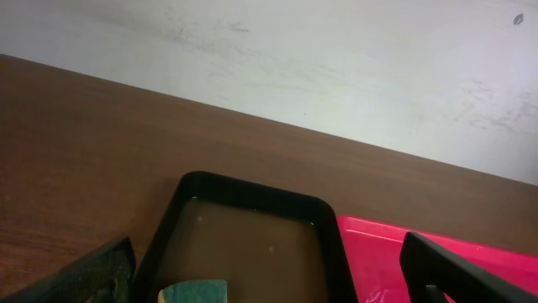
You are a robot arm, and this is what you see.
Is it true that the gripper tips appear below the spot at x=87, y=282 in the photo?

No.

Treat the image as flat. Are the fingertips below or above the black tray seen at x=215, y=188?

Below.

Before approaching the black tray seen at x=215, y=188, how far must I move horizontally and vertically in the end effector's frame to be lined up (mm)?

Left: 67 mm, down: 118 mm.

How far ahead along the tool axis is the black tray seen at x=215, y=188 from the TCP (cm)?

About 21.3 cm.

